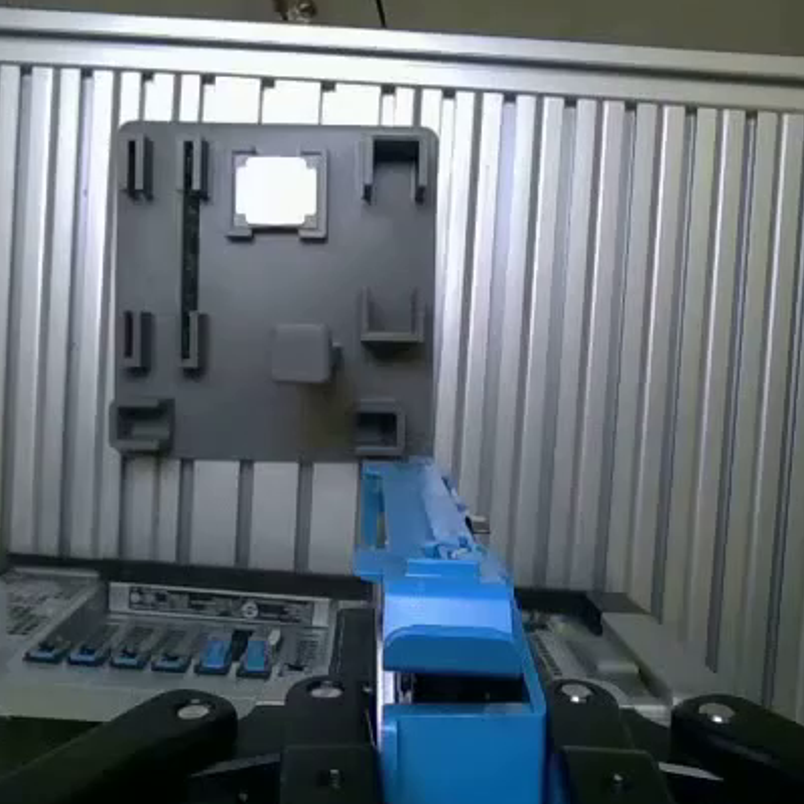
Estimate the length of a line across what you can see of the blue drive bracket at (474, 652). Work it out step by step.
Real size ≈ 2.0 cm
Endpoints: (382, 665), (528, 646)
Size in pixels = √((528 - 382)² + (665 - 646)²) = 147 px
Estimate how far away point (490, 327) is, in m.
0.520
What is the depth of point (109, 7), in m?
1.318
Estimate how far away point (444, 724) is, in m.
0.097
